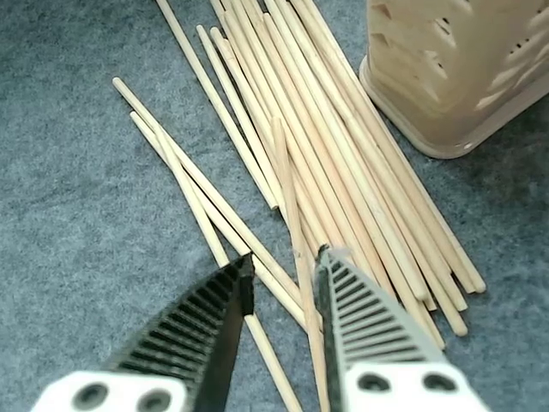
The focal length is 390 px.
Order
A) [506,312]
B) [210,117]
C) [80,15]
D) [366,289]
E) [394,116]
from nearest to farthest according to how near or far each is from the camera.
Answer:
1. [366,289]
2. [506,312]
3. [394,116]
4. [210,117]
5. [80,15]

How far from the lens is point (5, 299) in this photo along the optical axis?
220 millimetres

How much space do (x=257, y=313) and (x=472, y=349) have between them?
0.10 metres

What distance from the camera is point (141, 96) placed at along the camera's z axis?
23.4cm

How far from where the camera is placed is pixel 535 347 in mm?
159

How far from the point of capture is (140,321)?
19.9 cm

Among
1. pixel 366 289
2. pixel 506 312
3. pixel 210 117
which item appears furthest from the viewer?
pixel 210 117

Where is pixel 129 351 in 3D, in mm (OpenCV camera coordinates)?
(-33, 33, 87)

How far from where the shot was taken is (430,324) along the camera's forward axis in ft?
0.54

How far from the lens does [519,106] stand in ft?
0.59

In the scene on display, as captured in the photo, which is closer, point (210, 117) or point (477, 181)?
point (477, 181)

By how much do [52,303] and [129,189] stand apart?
7.4 cm

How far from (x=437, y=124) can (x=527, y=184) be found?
0.05 m

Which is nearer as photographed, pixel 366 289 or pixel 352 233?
pixel 366 289

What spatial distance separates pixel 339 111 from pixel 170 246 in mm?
112

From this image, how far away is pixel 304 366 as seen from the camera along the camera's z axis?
0.18 metres

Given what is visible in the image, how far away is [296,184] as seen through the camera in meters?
0.19

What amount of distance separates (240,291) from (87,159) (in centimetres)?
15.9

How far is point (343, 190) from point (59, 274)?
0.16m

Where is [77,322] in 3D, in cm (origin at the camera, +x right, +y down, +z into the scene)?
(-10.5, 6.2, 20.7)

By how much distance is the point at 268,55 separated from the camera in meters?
0.21

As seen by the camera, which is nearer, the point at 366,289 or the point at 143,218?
the point at 366,289

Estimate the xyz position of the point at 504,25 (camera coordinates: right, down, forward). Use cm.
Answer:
(6.0, -4.7, 10.2)
